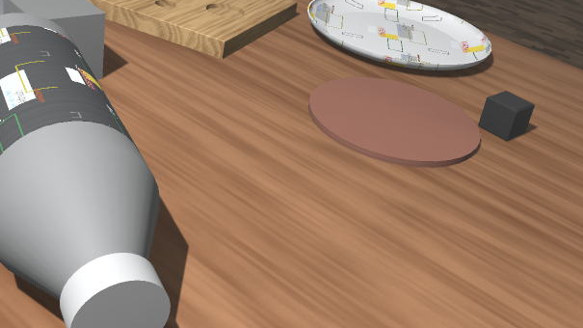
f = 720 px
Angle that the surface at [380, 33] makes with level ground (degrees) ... 0
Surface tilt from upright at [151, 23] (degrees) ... 1
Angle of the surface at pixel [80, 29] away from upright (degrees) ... 0
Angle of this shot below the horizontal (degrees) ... 31
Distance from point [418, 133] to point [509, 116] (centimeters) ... 5.9
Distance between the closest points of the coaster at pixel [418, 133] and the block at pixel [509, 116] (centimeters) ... 0.4
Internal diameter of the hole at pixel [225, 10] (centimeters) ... 2.8
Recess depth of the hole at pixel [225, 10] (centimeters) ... 0.4
